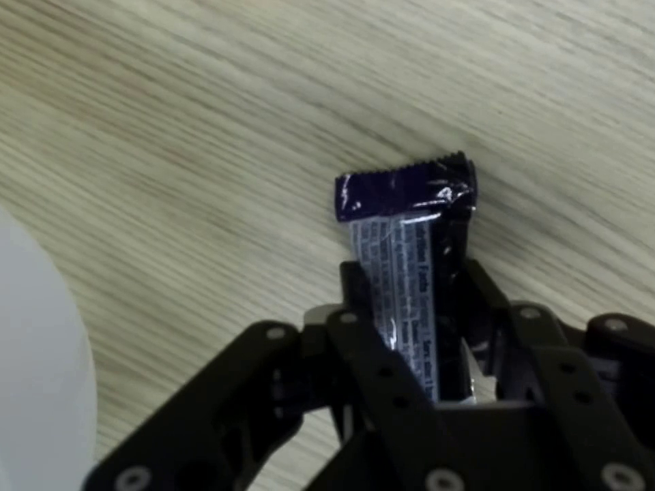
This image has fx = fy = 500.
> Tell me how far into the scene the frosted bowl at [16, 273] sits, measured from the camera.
13.6 cm
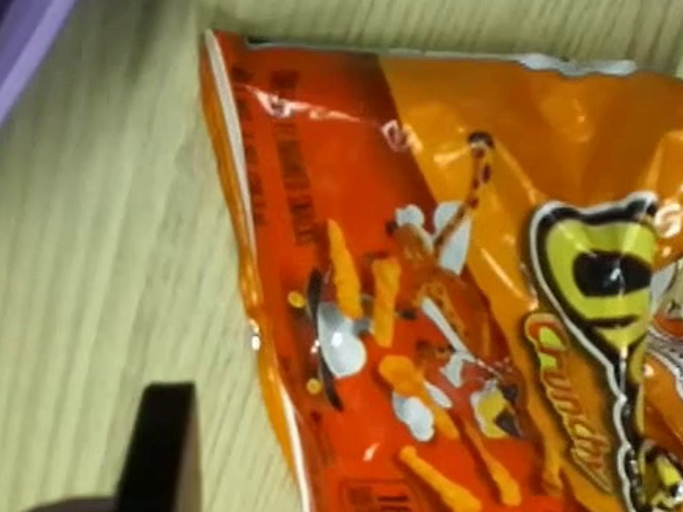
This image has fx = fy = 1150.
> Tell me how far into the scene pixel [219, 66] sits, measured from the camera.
22.2 cm
